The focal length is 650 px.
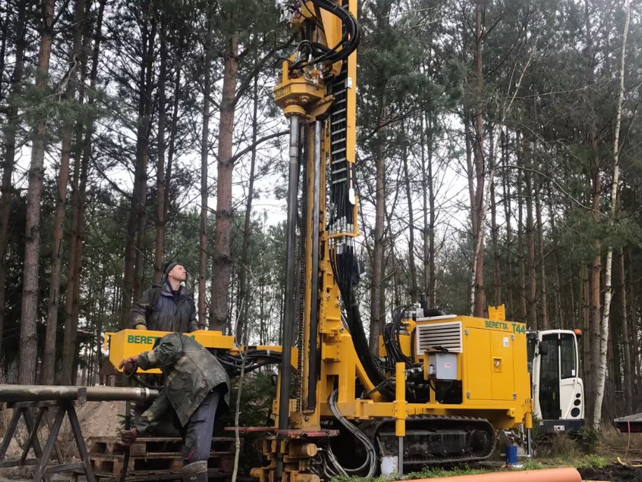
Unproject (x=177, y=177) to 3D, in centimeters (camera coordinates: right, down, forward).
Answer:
(-442, -195, 1983)

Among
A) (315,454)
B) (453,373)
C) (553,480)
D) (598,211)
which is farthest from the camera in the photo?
(598,211)

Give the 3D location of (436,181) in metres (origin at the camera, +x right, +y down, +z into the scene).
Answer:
(4.24, -2.17, 23.79)

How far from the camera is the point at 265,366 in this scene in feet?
29.0

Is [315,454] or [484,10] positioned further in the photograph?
[484,10]

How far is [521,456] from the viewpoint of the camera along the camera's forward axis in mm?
10808

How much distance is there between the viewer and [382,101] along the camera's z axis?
12.8 metres

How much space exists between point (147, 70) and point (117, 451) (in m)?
12.9

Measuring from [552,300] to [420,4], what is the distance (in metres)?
22.6

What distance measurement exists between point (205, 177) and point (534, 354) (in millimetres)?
10171

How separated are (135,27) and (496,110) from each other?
33.0ft

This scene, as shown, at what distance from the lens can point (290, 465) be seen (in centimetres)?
728

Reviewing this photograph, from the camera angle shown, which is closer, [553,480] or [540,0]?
[553,480]

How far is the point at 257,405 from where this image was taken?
29.1ft

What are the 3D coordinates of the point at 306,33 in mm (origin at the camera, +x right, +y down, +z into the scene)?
(-186, -2742, 8561)

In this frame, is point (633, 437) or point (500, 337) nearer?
point (500, 337)

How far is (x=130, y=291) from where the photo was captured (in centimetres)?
1735

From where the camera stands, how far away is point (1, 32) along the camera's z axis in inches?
656

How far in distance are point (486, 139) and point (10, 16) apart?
14.4 m

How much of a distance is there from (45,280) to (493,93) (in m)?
15.2

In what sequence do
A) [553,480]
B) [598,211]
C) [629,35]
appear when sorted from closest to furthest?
[553,480] → [598,211] → [629,35]

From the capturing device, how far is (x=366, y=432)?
784 centimetres

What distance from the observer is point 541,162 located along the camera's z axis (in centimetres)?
2028
